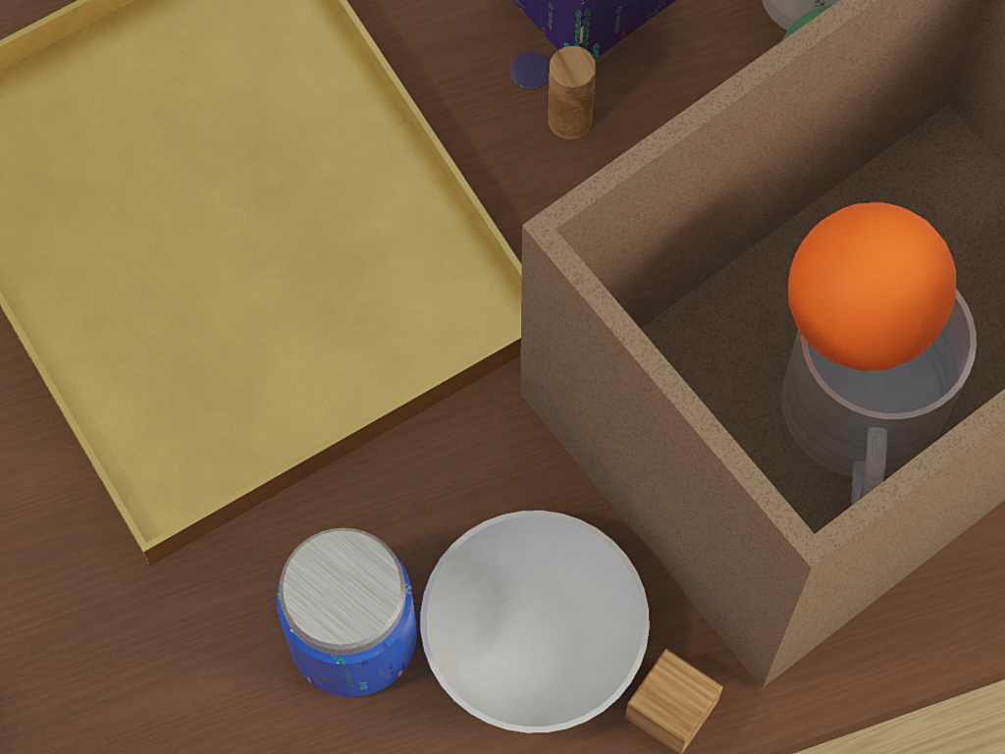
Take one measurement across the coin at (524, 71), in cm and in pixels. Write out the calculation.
Physical size ≈ 2.1 cm
Edge pixels: (510, 71), (549, 71)
Size in the image = 549 − 510 = 39 px
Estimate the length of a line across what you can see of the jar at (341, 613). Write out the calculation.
Physical size ≈ 6.3 cm
Edge pixels: (283, 628), (411, 596)
Size in the image = √((411 − 283)² + (628 − 596)²) = 132 px
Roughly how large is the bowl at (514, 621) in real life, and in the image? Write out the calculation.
Physical size ≈ 11.3 cm
Edge pixels: (421, 621), (648, 621)
Size in the image = 648 − 421 = 227 px
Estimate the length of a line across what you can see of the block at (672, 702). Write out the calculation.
Physical size ≈ 4.0 cm
Edge pixels: (651, 734), (695, 669)
Size in the image = √((695 − 651)² + (734 − 669)²) = 78 px
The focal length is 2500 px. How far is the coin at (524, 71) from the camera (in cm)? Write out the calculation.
Distance = focal length × physical size / size in the image = 2500 × 2.1 / 39 = 134.6 cm
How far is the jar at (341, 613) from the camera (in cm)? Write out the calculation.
Distance = focal length × physical size / size in the image = 2500 × 6.3 / 132 = 119.3 cm
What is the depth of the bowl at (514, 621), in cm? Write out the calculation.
Distance = focal length × physical size / size in the image = 2500 × 11.3 / 227 = 124.4 cm
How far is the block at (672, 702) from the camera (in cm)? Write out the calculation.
Distance = focal length × physical size / size in the image = 2500 × 4.0 / 78 = 128.2 cm
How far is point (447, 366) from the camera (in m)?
1.320
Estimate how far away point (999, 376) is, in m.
1.318
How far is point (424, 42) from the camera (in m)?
1.391
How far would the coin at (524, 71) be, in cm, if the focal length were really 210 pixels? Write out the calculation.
Distance = focal length × physical size / size in the image = 210 × 2.1 / 39 = 11.3 cm
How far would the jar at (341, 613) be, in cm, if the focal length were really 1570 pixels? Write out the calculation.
Distance = focal length × physical size / size in the image = 1570 × 6.3 / 132 = 74.9 cm
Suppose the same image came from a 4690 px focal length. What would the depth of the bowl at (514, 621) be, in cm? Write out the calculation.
Distance = focal length × physical size / size in the image = 4690 × 11.3 / 227 = 233.5 cm
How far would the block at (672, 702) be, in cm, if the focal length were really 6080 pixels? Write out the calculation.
Distance = focal length × physical size / size in the image = 6080 × 4.0 / 78 = 311.8 cm
